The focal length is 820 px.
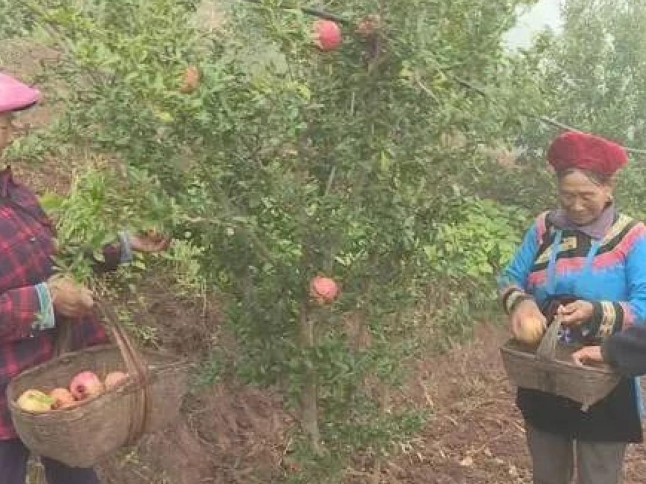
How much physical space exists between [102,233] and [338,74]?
0.86 metres

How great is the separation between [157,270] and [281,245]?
2008 millimetres

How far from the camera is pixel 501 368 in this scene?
565 cm

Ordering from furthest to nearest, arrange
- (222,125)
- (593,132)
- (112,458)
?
1. (593,132)
2. (112,458)
3. (222,125)

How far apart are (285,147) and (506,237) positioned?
3.49 m

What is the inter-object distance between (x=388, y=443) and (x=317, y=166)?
1.02 metres

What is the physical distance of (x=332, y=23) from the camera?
7.57ft

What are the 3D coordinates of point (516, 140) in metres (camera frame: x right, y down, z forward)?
(1.48, -0.77, 6.21)

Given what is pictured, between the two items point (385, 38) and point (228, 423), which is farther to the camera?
point (228, 423)

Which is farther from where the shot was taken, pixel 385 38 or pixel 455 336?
pixel 455 336

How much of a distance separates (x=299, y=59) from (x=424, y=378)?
3071mm

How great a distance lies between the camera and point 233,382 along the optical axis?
4140 millimetres

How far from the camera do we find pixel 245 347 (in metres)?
2.67

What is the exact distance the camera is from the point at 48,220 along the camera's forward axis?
8.64 ft

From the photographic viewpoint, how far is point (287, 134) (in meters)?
2.34

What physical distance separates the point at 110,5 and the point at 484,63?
1090 millimetres

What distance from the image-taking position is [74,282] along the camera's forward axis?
2290 mm

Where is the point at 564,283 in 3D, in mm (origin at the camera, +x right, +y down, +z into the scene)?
(841, 146, 2807)

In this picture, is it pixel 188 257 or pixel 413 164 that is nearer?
pixel 413 164

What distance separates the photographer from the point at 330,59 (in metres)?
2.50

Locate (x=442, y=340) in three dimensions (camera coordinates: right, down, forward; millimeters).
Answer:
(449, 371, 3051)

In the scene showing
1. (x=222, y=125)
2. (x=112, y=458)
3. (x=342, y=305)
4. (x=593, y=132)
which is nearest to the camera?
(x=222, y=125)

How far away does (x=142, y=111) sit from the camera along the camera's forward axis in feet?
7.13
